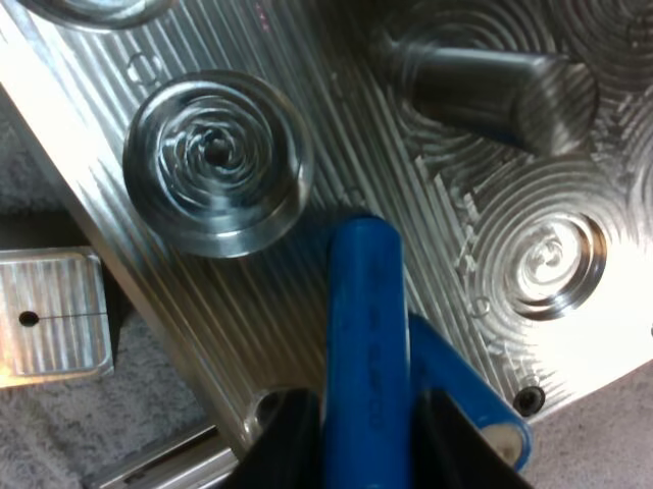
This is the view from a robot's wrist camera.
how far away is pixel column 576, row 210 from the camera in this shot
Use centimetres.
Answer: 16.4 cm
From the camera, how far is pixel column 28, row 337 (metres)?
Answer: 0.167 m
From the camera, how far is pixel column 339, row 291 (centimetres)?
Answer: 12.5 cm
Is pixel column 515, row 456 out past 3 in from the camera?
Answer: Yes
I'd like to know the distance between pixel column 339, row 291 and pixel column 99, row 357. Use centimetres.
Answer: 8.6 cm
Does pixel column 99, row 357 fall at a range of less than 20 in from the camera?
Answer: Yes
